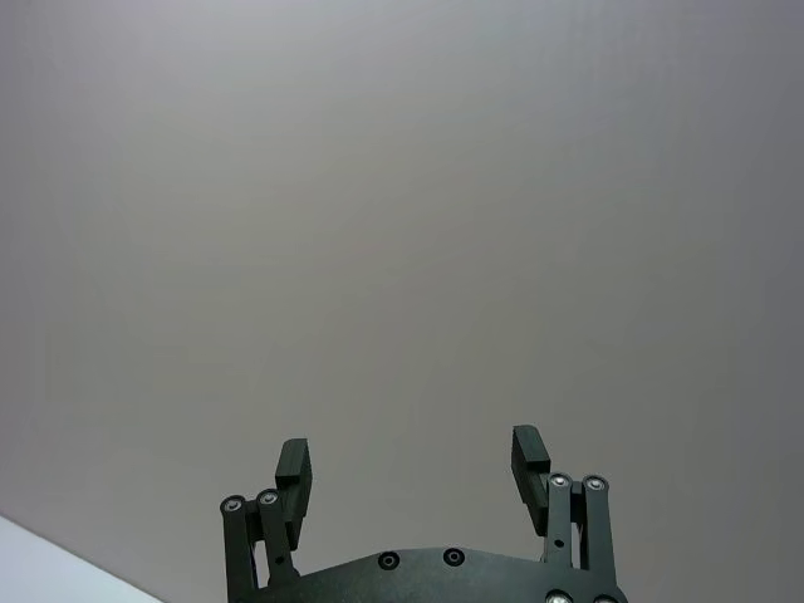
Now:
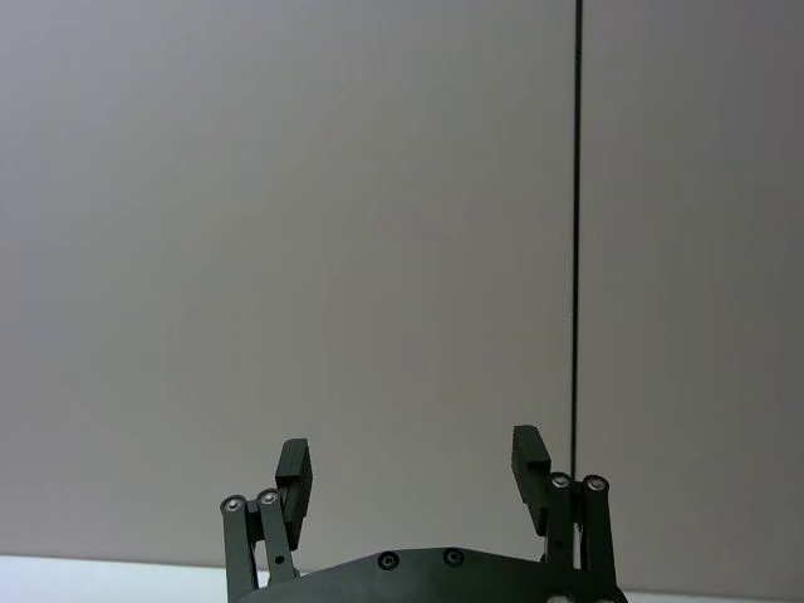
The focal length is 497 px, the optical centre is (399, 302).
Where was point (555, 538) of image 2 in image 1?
on the gripper
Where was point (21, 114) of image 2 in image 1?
[303, 177]
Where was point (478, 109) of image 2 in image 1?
[800, 217]
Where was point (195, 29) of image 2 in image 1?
[479, 114]
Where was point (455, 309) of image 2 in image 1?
[726, 454]
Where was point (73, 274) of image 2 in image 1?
[298, 325]
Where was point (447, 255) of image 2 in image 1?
[727, 383]
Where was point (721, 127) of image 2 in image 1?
out of view
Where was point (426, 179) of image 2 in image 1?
[713, 288]
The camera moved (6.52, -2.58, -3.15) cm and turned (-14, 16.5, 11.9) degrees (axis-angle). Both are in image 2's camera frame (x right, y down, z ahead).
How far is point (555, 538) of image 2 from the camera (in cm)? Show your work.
Same point in image 1: it moves with the camera, so can't triangulate
Estimated depth: about 12.9 cm
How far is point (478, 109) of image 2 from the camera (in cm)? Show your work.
Same point in image 1: (800, 217)
Lens distortion: small
Without the rotation = (800, 217) rotated by (14, -16.5, -11.9) degrees = (593, 46)
Parallax in x = 593 - 478 = 115 px
Pixels from centre = 593 - 399 = 194 px
Depth = (focal length * move right - pixels from centre * move ahead) / parallax = (497 * 6.52 - 194 * (-3.15)) / 115 = (3240.44 - (-611.1)) / 115 = 3851.54 / 115 = 33.5 cm
